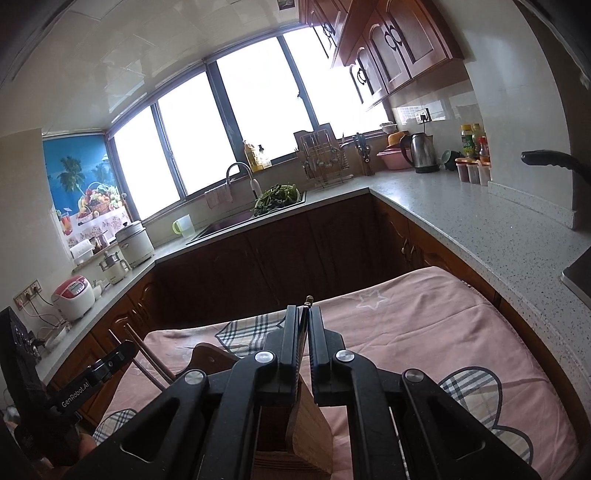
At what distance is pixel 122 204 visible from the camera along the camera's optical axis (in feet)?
5.891

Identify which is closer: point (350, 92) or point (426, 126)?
point (426, 126)

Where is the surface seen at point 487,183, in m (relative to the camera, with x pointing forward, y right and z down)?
(0.592, 0.683, -0.254)

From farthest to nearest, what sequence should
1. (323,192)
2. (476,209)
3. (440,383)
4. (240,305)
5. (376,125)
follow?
(376,125) > (240,305) > (323,192) > (476,209) > (440,383)

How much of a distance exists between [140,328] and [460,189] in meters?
1.713

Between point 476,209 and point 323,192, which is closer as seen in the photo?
point 476,209

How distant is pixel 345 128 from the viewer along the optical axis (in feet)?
5.366

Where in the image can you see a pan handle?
(550,160)

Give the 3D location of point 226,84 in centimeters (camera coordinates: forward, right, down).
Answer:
(150.6, -65.0, -148.3)

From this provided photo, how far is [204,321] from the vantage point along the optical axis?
149.6 centimetres

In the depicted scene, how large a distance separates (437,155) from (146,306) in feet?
6.498

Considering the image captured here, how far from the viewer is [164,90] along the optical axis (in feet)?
4.702

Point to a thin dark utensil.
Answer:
[308, 298]

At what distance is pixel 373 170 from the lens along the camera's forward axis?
1440 mm

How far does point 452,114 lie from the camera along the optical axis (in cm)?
81.7

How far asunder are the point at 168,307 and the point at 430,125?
6.846 ft

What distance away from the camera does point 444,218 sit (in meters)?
0.512

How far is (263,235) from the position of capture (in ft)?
4.068

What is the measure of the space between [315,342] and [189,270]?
144.5 centimetres
